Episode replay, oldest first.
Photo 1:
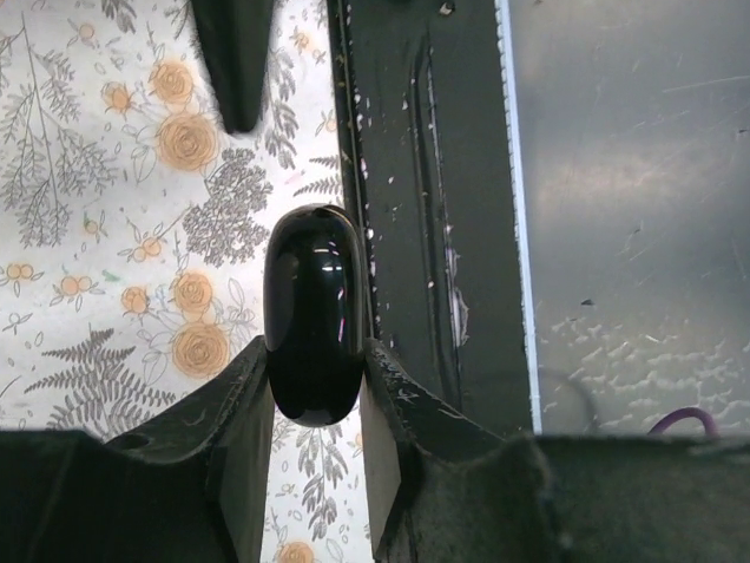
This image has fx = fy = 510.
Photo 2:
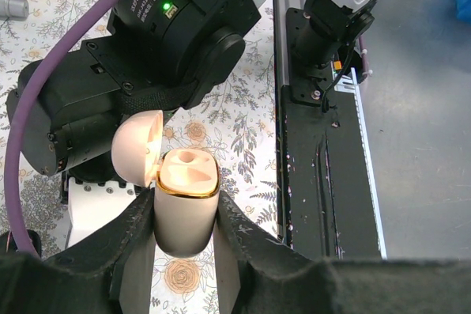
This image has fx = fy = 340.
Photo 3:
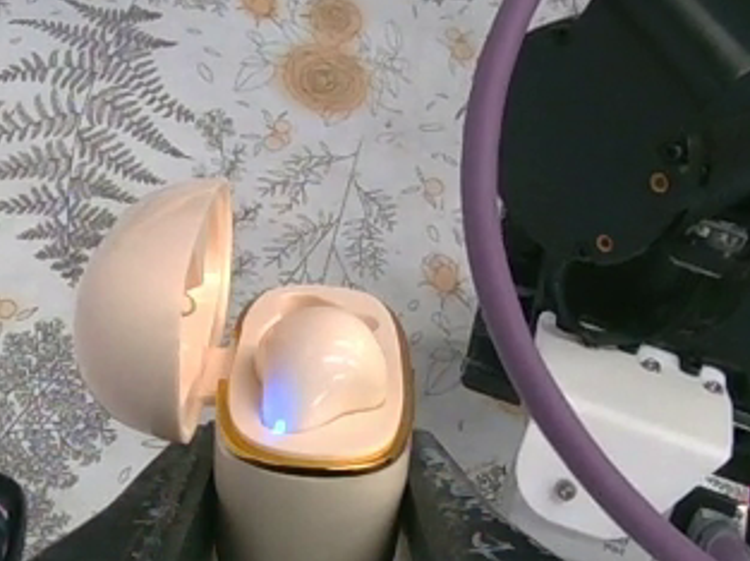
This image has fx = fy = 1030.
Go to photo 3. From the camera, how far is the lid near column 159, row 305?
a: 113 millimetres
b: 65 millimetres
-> a: 113 millimetres
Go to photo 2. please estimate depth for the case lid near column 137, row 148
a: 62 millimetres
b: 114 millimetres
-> b: 114 millimetres
